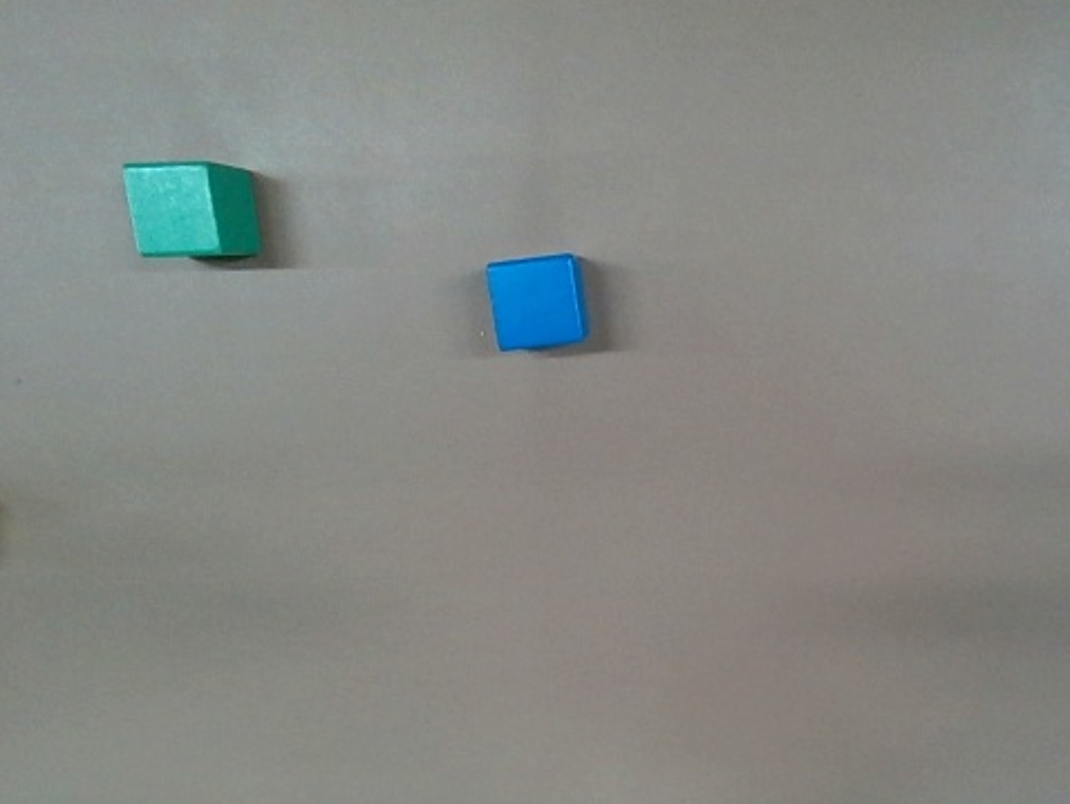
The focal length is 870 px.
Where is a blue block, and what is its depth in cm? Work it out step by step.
Location: (540, 310)
Edges: (532, 257), (545, 348)
Apparent span = √((545 − 532)² + (348 − 257)²) = 92 px
Real span ≈ 5.1 cm
Distance from the camera = focal length × real span / apparent span = 870 × 5.1 / 92 = 48.2 cm
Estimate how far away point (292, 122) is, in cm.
51.1
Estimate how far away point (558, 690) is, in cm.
61.5
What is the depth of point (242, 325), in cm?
54.5
